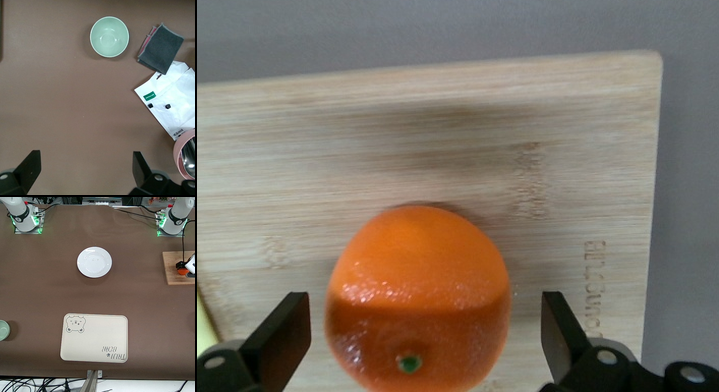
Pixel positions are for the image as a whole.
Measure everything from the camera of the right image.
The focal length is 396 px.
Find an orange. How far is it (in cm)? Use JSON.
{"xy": [417, 295], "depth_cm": 13.3}
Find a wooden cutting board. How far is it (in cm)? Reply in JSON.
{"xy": [428, 168], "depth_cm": 17.4}
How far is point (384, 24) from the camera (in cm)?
17.2
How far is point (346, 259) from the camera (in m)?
0.147
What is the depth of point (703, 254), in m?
0.199
